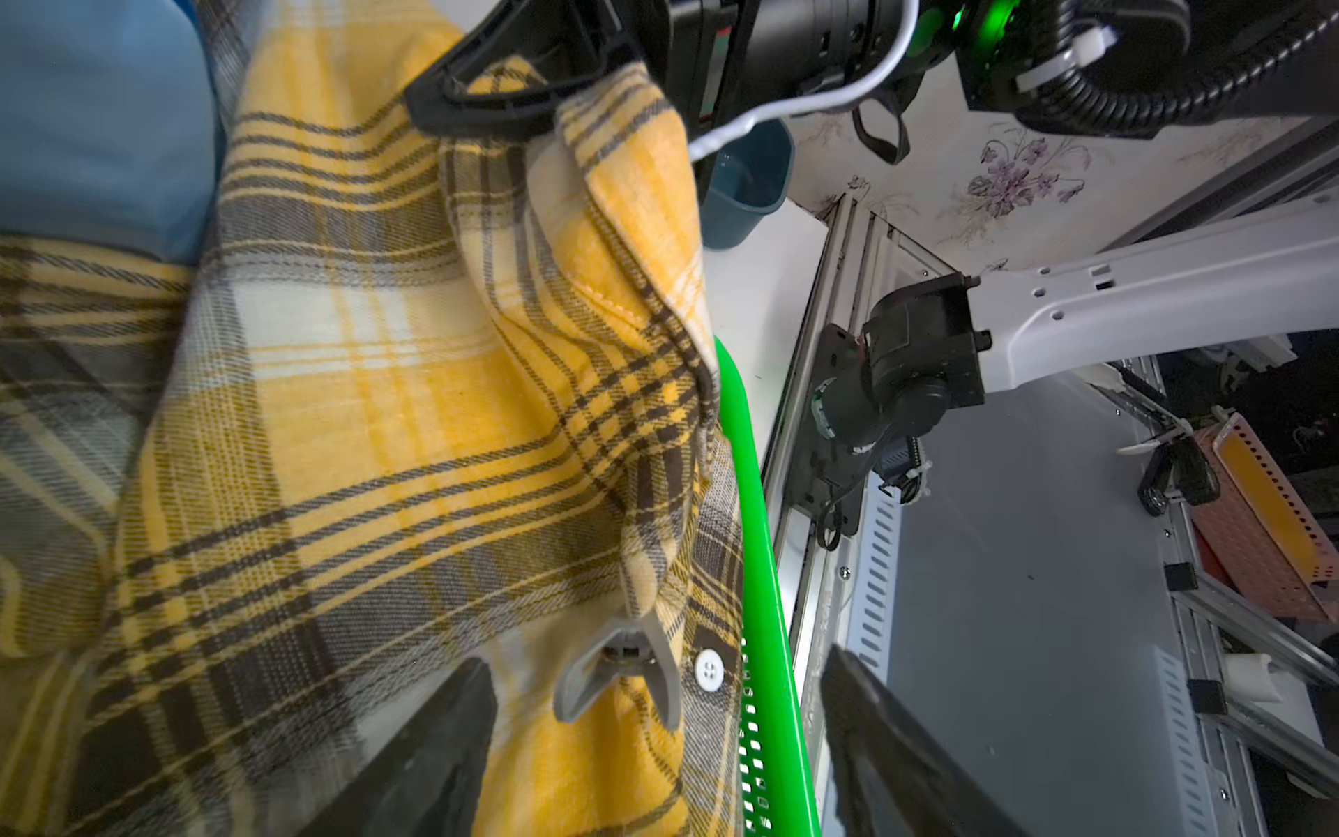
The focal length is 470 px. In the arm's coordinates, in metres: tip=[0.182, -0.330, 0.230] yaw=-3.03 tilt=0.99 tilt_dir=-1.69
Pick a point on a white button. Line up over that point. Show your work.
White button: at (709, 669)
Going straight down, the gripper lands at: (611, 677)
Gap right in the picture ≈ 0.045 m
Gap up in the picture ≈ 0.002 m
Picture right, in the arm's axes = (cos(yaw), sin(yaw)) = (cos(-3.03), sin(-3.03)) = (-0.994, -0.111)
Picture up, in the arm's axes = (-sin(yaw), cos(yaw)) = (0.111, -0.994)
Move = gap right · picture right + gap up · picture up = 0.045 · (-0.994, -0.111) + 0.002 · (0.111, -0.994) = (-0.045, -0.007) m
New position = tip + move = (0.182, -0.330) + (-0.045, -0.007) = (0.137, -0.337) m
Distance to move = √((-0.045)² + (-0.007)²) = 0.046 m
Lined up before the move (within 0.02 m)? 0.046 ≥ 0.02, so no
